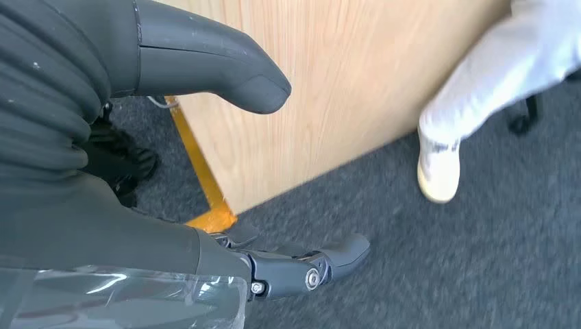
Guess how far pixel (370,84) is from the lens. [centimeters] Reply in plain English.
Its depth is about 48.0 cm.
Guess how far pixel (410,164) is from the lens. [centimeters] Reply in plain English.
77.2 cm, roughly.
If I'm looking through this camera, how far away is pixel (349,100) (centimeters)? Reply in plain English.
The camera is 49.4 cm from pixel (349,100).
How far back from pixel (498,92) is pixel (388,295) along the optical axis (centimeters)? Reply in plain English.
Around 16.0 cm, I think.
Work out how far pixel (498,92) is from pixel (410,164). [centimeters] Reply in plain English.
My estimate is 30.9 cm.
From the camera, how far is pixel (463,76) (centimeters)? Reply in plain English.
51.7 cm or so.
Tell me the distance from the camera to pixel (334,108). [centimeters] Reply in plain English.
About 49.0 cm from the camera.
Estimate the true distance between pixel (349,100) and pixel (334,108). [centimeters] Reply in plain English.
Straight line: 3.1 cm.
